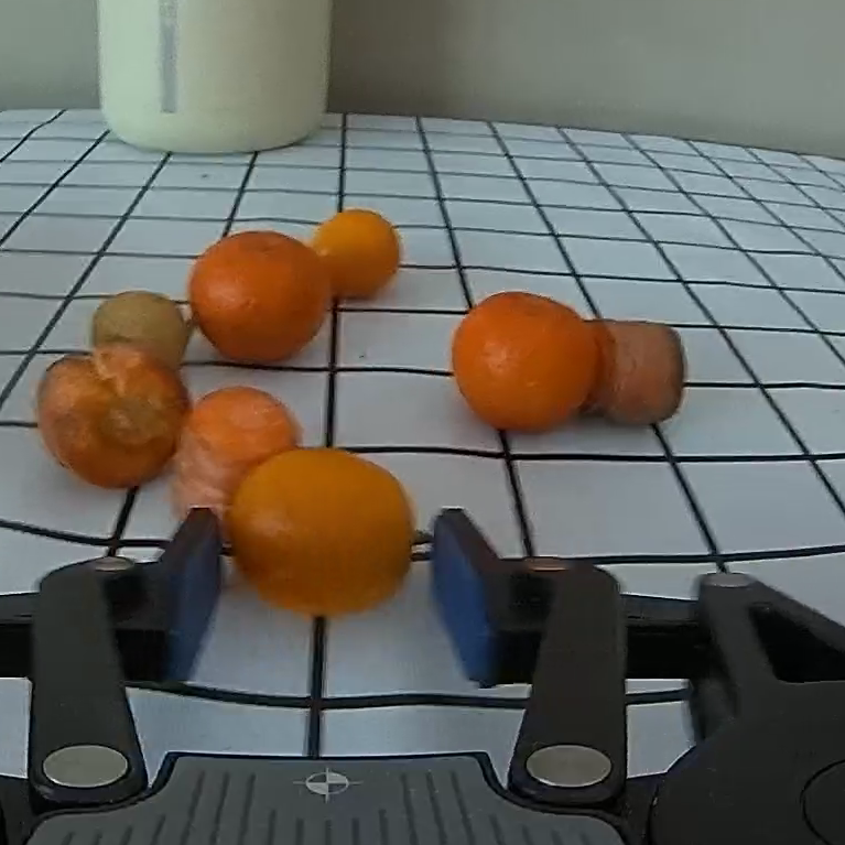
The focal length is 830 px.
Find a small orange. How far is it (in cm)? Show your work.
Pixel: (318, 526)
Edge pixels: (318, 448), (318, 615)
Span in pixels = 615 - 448 = 167 px
Physical span ≈ 3.2 cm
Depth = focal length · physical span / span in pixels = 830 · 3.2 / 167 = 15.9 cm
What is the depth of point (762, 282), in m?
0.321
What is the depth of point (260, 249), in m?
0.240
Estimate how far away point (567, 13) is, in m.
0.521
